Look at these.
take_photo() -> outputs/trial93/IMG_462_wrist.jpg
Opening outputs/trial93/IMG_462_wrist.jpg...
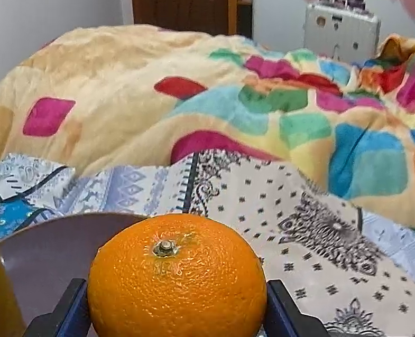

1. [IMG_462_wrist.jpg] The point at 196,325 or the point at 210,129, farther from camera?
The point at 210,129 lies farther out.
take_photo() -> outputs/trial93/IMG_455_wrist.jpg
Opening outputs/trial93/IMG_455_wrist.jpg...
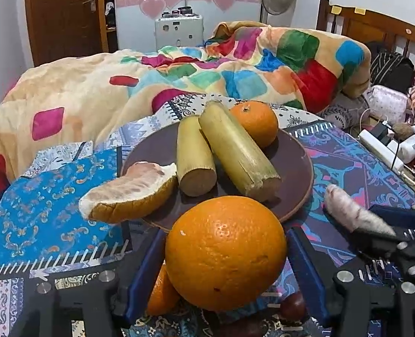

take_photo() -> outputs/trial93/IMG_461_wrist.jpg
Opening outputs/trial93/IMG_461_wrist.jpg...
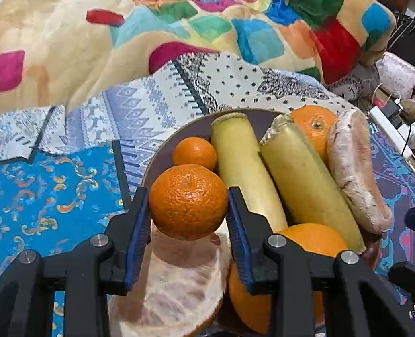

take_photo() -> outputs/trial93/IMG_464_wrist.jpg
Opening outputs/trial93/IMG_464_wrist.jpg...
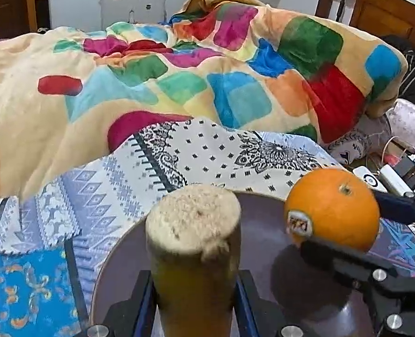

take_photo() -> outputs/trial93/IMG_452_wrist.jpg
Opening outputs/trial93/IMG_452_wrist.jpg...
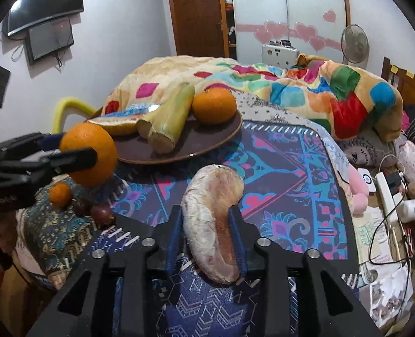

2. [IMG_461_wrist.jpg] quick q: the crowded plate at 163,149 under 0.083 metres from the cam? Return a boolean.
False
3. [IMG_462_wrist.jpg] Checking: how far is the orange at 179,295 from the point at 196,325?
My estimate is 0.010 metres.
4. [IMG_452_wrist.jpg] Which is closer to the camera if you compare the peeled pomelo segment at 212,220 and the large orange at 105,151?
the peeled pomelo segment
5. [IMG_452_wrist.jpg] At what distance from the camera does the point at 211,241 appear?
Roughly 0.095 metres.
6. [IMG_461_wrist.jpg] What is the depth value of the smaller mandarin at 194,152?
That's 0.172 metres.
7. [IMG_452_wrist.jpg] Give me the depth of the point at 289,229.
The camera is 0.118 metres from the point at 289,229.
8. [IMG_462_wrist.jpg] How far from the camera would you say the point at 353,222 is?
It's 0.329 metres away.
